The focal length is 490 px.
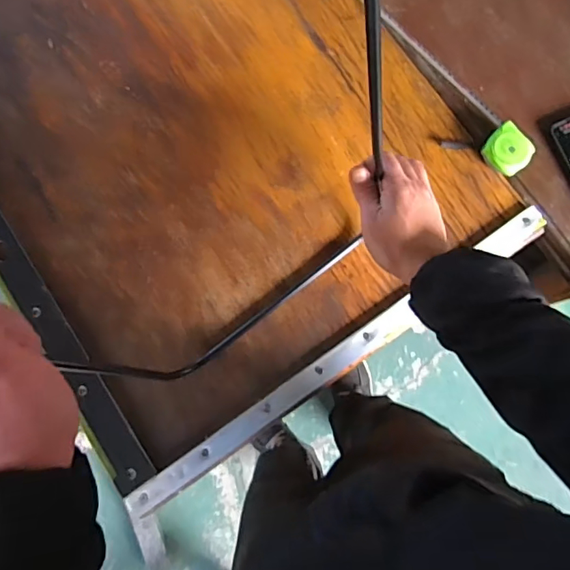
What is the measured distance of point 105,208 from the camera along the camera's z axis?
0.670 m

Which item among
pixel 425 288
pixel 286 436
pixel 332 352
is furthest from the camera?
pixel 286 436

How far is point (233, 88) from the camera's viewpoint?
26.54 inches

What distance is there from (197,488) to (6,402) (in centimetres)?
120.2

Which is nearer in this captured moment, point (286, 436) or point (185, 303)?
point (185, 303)

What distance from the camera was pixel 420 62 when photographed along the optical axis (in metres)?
0.660

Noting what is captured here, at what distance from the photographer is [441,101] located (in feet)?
2.173

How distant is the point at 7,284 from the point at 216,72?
407 mm

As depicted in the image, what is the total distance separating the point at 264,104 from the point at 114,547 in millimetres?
1233

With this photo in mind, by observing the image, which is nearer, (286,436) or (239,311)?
(239,311)

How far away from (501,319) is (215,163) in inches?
16.62

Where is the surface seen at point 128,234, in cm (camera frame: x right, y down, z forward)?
(-21.4, -7.1, 67.1)

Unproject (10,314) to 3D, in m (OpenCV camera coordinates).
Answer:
(-0.183, 0.018, 0.335)

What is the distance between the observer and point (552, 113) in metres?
0.656

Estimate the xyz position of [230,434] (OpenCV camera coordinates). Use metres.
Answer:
(-0.068, 0.183, 0.649)

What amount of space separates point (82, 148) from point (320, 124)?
0.337m

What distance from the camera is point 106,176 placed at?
0.669 meters

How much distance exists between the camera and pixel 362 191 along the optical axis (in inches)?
20.22

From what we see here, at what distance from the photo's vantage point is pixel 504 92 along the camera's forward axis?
66.2cm

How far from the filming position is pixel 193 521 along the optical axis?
4.587 ft

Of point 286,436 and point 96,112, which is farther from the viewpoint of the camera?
point 286,436

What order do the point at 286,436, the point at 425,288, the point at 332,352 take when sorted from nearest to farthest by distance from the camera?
the point at 425,288, the point at 332,352, the point at 286,436

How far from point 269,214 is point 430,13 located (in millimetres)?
378
